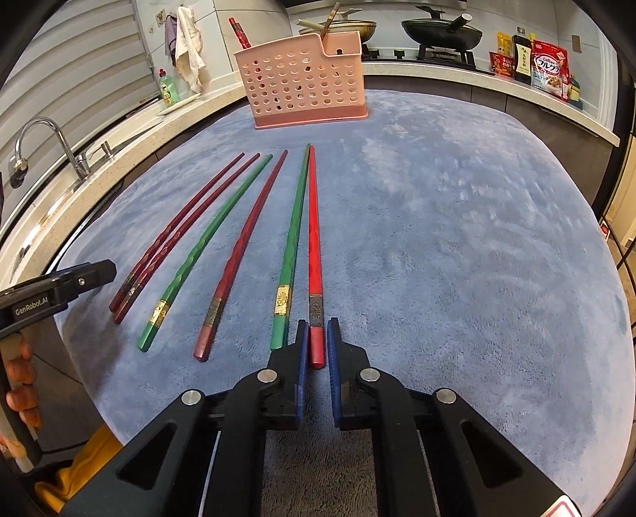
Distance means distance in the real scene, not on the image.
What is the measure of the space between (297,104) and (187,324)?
1.082 ft

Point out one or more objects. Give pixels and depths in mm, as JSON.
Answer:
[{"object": "pink perforated utensil basket", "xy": [306, 83], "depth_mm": 278}, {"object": "bright red chopstick", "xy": [313, 247], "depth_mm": 159}, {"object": "blue-grey cloth", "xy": [456, 247], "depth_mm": 143}]

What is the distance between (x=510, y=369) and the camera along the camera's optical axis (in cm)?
9.0

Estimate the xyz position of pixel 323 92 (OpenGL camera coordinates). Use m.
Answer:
(0.006, 0.250, -0.288)

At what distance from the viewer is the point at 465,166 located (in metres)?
0.201

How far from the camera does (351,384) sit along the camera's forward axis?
0.072 m

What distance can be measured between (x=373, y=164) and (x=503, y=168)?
15.0 cm

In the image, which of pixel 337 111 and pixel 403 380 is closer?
pixel 403 380

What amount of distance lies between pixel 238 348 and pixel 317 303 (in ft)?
0.165

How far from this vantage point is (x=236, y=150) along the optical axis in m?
0.300

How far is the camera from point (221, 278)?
0.158 m

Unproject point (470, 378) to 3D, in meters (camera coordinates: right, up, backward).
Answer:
(0.073, -0.053, -0.094)

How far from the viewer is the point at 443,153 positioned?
22.1cm

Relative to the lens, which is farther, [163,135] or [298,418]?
[163,135]

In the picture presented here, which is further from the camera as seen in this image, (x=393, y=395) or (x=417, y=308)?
(x=417, y=308)

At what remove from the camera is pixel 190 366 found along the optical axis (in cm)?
11.9

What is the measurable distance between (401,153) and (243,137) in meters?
0.247

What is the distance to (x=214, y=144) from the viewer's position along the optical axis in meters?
0.344
